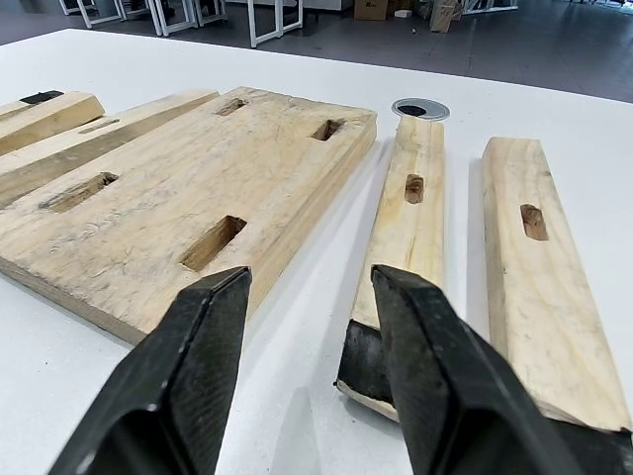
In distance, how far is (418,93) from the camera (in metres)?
0.33

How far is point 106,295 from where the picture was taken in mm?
120

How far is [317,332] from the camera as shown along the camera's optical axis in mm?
137

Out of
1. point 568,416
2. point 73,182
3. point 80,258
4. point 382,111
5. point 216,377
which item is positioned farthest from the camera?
point 382,111

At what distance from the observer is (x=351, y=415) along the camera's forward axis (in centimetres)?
11.4

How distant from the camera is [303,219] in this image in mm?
169

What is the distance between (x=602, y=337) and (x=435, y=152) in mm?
142

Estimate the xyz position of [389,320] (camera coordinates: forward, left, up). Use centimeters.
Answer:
(8.3, -2.1, -1.8)

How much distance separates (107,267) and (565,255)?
8.09 inches

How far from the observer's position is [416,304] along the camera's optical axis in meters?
0.07

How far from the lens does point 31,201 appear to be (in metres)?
0.16

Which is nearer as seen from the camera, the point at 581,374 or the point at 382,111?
the point at 581,374

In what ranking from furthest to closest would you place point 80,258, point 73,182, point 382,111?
point 382,111 → point 73,182 → point 80,258

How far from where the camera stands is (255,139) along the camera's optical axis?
8.16 inches

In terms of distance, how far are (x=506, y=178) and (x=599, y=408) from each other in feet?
0.45

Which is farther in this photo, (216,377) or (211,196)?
(211,196)

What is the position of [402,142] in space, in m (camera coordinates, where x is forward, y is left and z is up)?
(0.216, -0.063, 0.082)

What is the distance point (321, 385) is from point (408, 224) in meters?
0.09

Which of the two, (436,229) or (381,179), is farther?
(381,179)

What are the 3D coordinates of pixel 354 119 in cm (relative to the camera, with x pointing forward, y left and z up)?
(23.2, -3.1, 10.6)

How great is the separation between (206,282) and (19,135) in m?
0.27

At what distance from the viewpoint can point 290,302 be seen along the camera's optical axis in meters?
0.15

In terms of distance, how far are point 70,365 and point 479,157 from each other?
0.950ft
